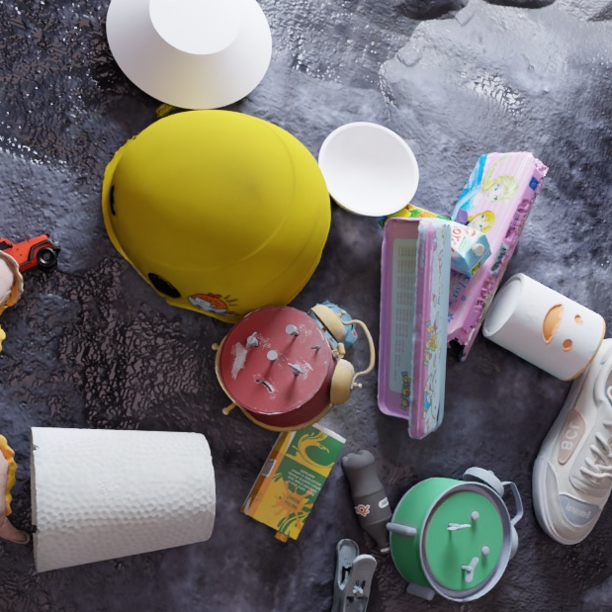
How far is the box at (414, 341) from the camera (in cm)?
91.2
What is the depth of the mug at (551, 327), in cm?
99.6
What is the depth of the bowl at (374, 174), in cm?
97.9
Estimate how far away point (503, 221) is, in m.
0.956
